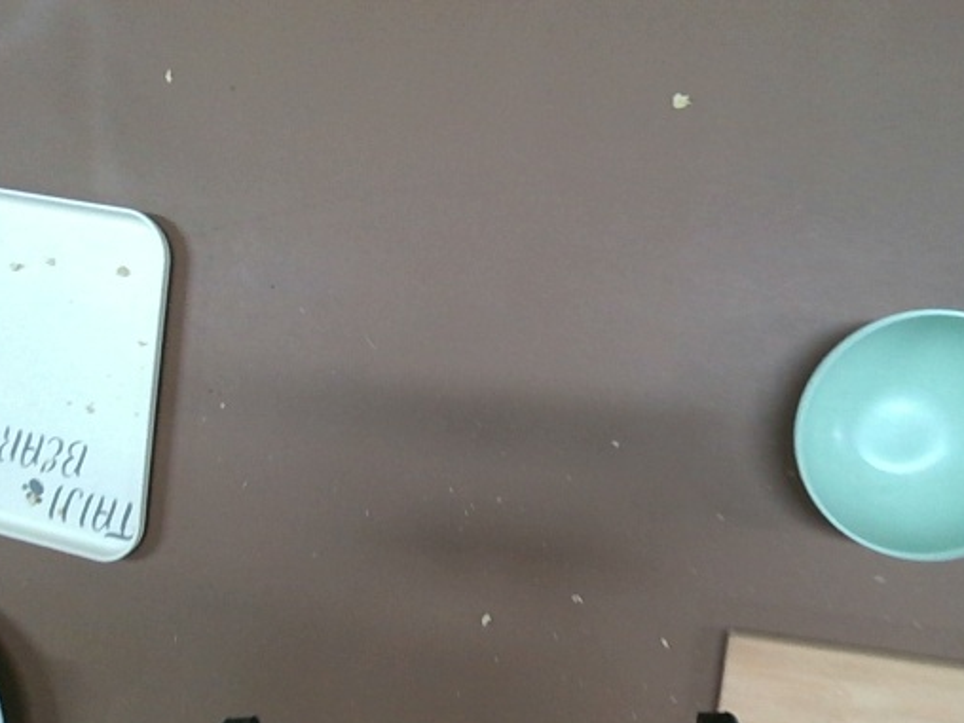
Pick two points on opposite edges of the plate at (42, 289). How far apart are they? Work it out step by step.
Real size ≈ 26.6 cm
Edge pixels: (14, 537), (46, 199)
Size in pixels = √((46 − 14)² + (537 − 199)²) = 340 px
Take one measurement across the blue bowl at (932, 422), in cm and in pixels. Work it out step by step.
Real size ≈ 13.4 cm
Edge pixels: (933, 310), (933, 558)
Size in pixels = 558 − 310 = 248 px
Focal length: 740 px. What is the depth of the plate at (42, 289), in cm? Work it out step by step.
Distance = focal length × real size ÷ size in pixels = 740 × 26.6 ÷ 340 = 57.9 cm
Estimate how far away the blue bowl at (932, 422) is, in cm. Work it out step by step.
Distance = focal length × real size ÷ size in pixels = 740 × 13.4 ÷ 248 = 40.0 cm
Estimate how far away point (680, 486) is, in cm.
46.8
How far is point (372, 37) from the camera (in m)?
0.477
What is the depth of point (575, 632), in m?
0.496
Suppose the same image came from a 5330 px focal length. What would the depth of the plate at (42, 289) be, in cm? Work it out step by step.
Distance = focal length × real size ÷ size in pixels = 5330 × 26.6 ÷ 340 = 417.0 cm
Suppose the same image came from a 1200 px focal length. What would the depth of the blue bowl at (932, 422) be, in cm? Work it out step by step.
Distance = focal length × real size ÷ size in pixels = 1200 × 13.4 ÷ 248 = 64.8 cm
